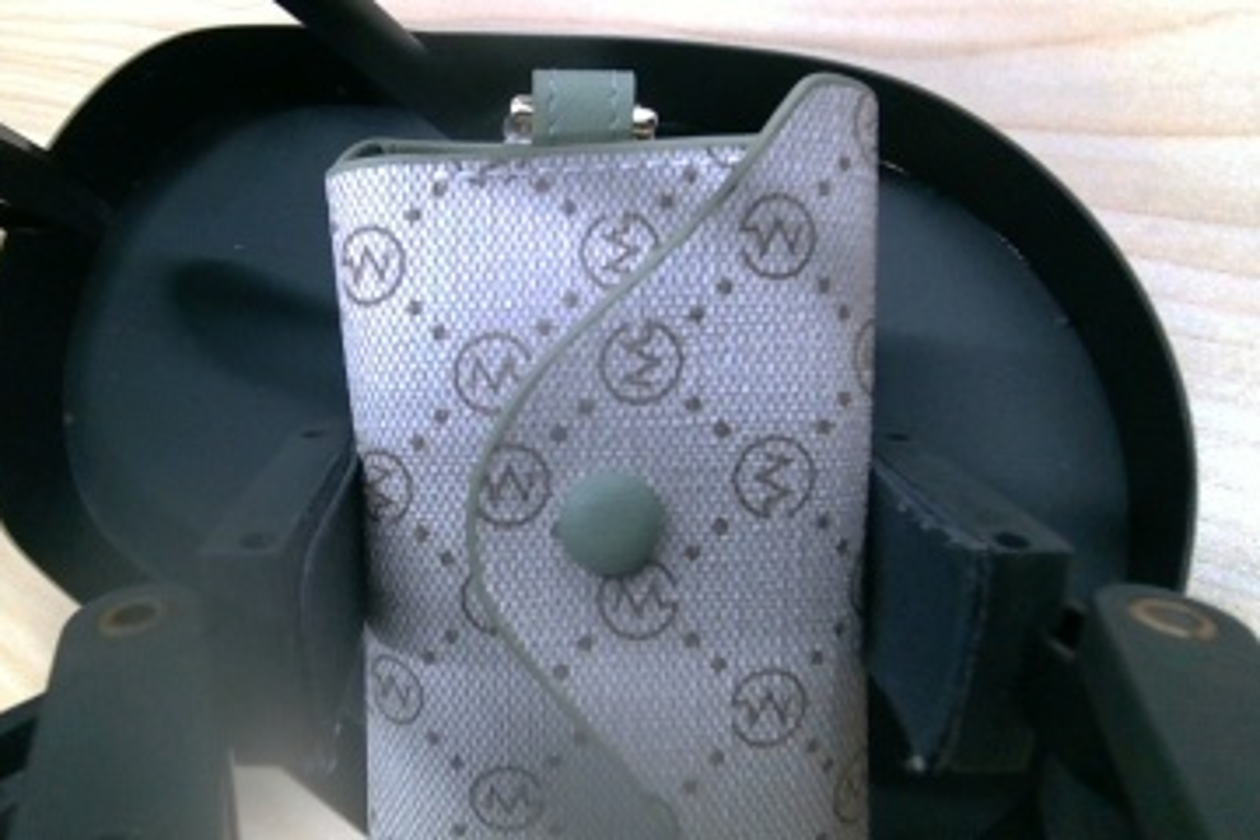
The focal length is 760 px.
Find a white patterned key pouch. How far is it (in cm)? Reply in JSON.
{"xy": [607, 295], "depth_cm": 7.5}
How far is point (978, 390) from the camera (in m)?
0.126
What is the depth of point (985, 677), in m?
0.068
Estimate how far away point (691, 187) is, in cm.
7.4
